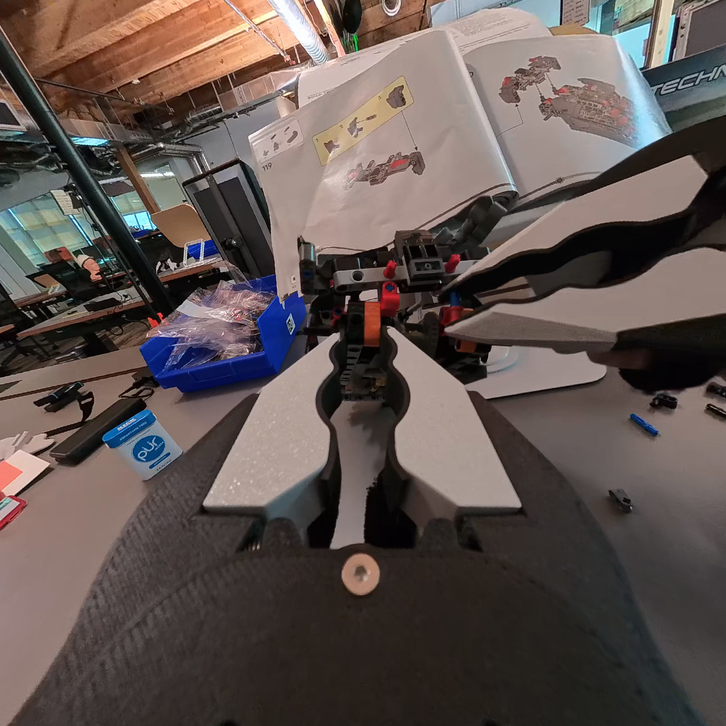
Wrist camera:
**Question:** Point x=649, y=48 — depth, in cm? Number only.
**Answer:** 378.3

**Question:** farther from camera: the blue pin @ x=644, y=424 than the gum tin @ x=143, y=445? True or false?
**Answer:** False.

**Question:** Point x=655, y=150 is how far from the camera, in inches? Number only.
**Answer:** 4.8

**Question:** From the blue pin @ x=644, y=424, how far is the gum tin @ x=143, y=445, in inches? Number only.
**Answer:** 20.4

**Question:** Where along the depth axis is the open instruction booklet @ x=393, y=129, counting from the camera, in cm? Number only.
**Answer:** 28.9

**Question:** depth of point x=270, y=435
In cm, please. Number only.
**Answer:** 7.9

